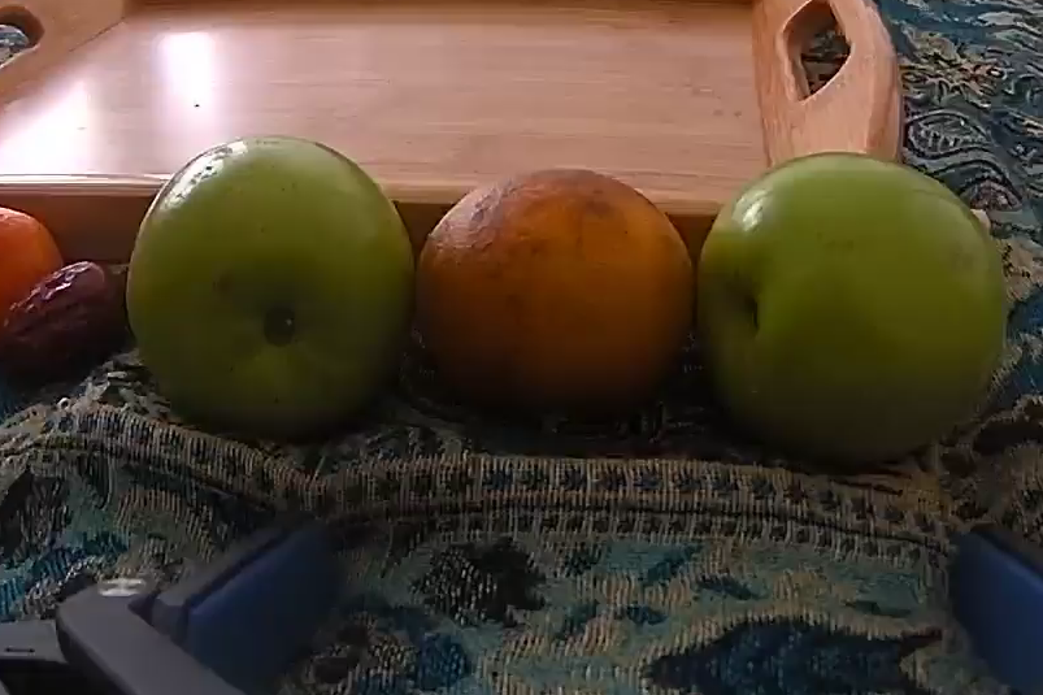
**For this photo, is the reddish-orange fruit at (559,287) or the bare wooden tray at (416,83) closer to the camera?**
reddish-orange fruit

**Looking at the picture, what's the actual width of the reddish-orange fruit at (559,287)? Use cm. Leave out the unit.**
4.9

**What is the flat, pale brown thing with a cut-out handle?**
A wooden tray.

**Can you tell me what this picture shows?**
A gripper faces a row of fruit, including two green apples with an orange-brown round fruit between them, on a patterned cloth in front of a wooden tray.

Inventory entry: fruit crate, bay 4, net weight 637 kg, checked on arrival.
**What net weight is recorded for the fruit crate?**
The recorded net weight is 637 kg.

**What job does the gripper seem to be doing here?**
Probably picking up fruit.

